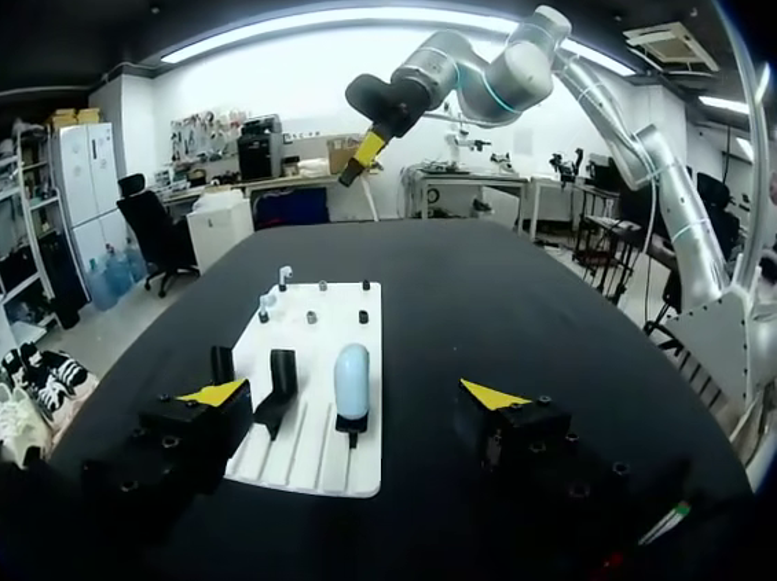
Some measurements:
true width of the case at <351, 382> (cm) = 2.2
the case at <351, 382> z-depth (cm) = 17.8
